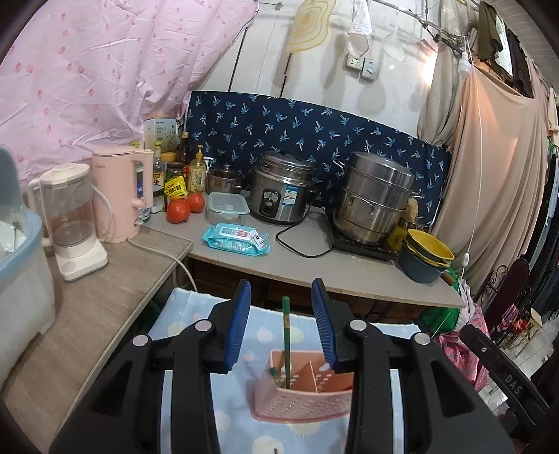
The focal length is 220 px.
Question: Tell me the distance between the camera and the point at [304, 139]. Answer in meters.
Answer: 0.975 m

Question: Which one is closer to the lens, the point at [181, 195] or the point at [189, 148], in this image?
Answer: The point at [181, 195]

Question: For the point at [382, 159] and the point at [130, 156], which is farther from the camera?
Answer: The point at [382, 159]

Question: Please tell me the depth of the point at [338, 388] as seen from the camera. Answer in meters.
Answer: 0.293 m

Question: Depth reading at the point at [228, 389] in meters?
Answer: 0.280 m

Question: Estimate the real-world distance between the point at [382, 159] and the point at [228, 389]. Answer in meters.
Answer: 0.789 m

